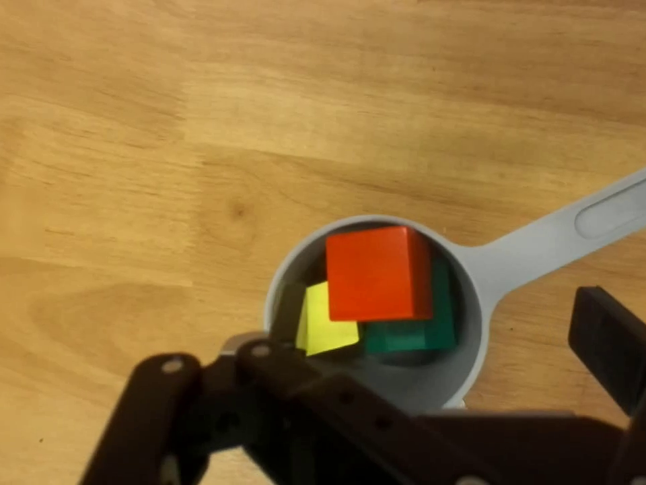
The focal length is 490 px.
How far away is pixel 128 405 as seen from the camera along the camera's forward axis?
0.097 metres

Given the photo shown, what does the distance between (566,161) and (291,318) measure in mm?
161

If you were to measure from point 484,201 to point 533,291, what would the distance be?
0.159 ft

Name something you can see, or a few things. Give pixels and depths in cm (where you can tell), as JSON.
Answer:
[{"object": "dark green block", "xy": [411, 337], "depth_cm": 16.8}, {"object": "red block", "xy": [367, 276]}, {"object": "yellow block", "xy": [328, 327]}]

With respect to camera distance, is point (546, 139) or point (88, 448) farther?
point (88, 448)

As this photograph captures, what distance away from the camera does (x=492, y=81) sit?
22.7 centimetres

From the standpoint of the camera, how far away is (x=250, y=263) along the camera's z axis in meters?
0.259

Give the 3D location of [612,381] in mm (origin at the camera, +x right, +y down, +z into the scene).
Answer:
(80, 38, 132)

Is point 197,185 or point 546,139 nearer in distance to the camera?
point 546,139

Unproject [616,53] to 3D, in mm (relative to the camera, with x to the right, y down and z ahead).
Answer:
(131, -84, 214)

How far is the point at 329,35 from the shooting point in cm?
24.1

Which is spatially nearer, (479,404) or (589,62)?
(589,62)

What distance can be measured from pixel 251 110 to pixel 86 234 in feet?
0.379

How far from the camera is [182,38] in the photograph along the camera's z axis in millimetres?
256

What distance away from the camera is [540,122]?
0.733 feet

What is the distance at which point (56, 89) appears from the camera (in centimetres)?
27.4

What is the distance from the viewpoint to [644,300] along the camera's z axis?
220 millimetres

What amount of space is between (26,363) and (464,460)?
0.969 ft
